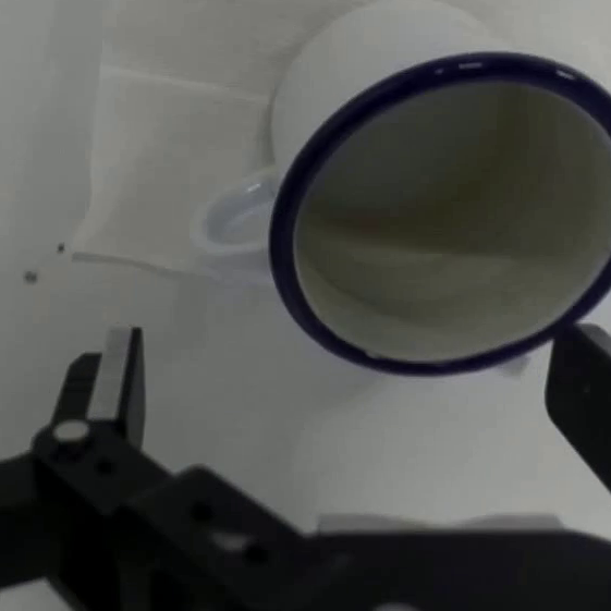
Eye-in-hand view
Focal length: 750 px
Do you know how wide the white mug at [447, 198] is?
Approx. 4.4 inches

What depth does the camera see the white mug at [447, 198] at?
Approx. 10.3 inches

